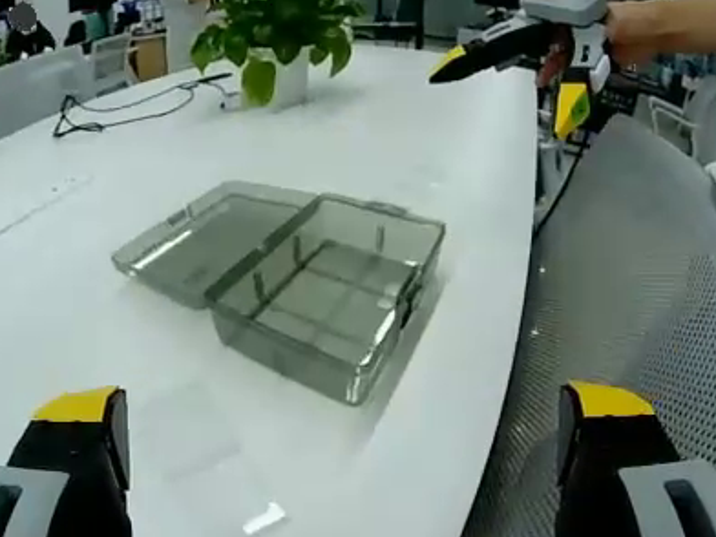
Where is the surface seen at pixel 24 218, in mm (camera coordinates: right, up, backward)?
(-439, 51, -363)

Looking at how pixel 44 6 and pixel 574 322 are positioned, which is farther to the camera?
pixel 44 6

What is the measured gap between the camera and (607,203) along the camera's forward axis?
0.958 ft

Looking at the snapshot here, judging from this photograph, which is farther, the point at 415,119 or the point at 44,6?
the point at 44,6

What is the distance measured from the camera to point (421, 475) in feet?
0.63

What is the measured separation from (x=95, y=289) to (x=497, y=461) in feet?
1.11

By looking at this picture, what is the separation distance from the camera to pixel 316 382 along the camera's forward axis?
225 millimetres

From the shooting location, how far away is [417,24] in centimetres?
183.3

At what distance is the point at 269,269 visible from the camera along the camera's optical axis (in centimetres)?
29.2

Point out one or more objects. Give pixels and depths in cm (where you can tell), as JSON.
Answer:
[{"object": "clear divider", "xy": [201, 464]}, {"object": "open plastic box", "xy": [311, 351], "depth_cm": 20.6}]

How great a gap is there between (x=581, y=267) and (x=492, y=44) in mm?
224

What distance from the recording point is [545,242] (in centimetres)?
37.5

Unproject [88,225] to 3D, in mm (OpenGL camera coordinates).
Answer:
(-309, 41, -362)

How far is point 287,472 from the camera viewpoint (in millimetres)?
189

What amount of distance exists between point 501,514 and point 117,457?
0.631 feet

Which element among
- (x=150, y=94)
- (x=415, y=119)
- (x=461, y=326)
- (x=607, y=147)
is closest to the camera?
(x=461, y=326)

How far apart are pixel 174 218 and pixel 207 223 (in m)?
0.03

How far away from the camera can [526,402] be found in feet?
0.77
